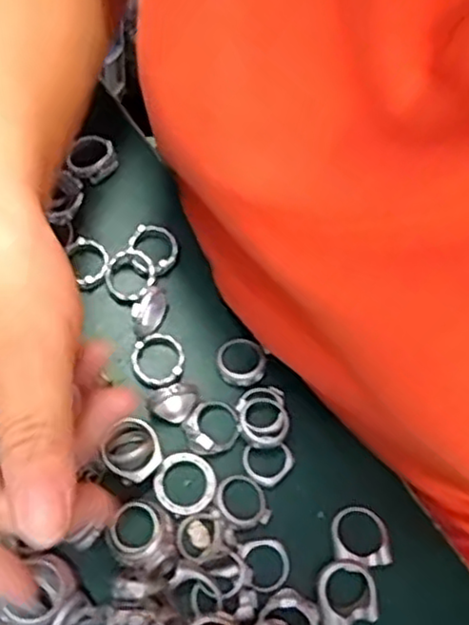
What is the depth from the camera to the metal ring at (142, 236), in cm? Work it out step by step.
Edges: (136, 227), (175, 264)
Actual size across the view ≈ 2.5 cm
Size in the image = √((175 − 136)² + (264 − 227)²) = 54 px
Focal length ≈ 700 px
Depth = focal length × actual size ÷ size in the image = 700 × 2.5 ÷ 54 = 32.4 cm
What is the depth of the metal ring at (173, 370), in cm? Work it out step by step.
Edges: (156, 332), (156, 389)
Actual size across the view ≈ 2.5 cm
Size in the image = 389 − 332 = 57 px
Depth = focal length × actual size ÷ size in the image = 700 × 2.5 ÷ 57 = 30.7 cm
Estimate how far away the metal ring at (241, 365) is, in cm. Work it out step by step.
Edges: (215, 362), (267, 362)
Actual size across the view ≈ 2.3 cm
Size in the image = 267 − 215 = 52 px
Depth = focal length × actual size ÷ size in the image = 700 × 2.3 ÷ 52 = 31.0 cm
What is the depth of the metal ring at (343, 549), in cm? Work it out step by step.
Edges: (331, 538), (389, 538)
Actual size across the view ≈ 2.4 cm
Size in the image = 389 − 331 = 58 px
Depth = focal length × actual size ÷ size in the image = 700 × 2.4 ÷ 58 = 29.0 cm
